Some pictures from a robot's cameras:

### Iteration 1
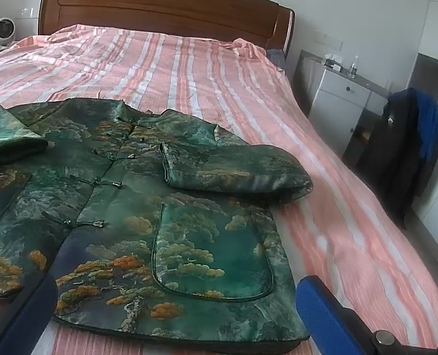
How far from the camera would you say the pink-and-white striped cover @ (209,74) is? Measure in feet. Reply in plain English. About 4.7 ft.
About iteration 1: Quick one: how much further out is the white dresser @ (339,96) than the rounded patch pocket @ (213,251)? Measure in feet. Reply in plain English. Roughly 4.8 ft farther from the camera.

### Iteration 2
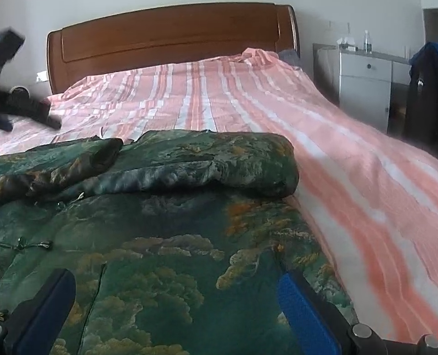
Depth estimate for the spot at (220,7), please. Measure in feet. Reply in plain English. Estimated at 5.6 ft.
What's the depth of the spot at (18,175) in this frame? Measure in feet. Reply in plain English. The camera is 1.1 ft from the spot at (18,175).
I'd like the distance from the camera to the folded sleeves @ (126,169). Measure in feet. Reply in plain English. The depth is 1.1 ft.
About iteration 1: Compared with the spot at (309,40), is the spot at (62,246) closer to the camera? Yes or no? Yes.
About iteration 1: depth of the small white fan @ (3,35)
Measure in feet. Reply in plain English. Somewhere near 4.9 ft.
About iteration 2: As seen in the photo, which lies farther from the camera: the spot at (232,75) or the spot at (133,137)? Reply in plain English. The more distant is the spot at (232,75).
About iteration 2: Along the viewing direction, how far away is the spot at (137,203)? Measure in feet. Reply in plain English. About 1.0 ft.
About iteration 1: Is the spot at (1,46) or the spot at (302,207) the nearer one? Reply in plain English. It looks like the spot at (302,207) is nearer.
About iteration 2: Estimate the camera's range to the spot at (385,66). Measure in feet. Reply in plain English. 5.0 ft from the camera.
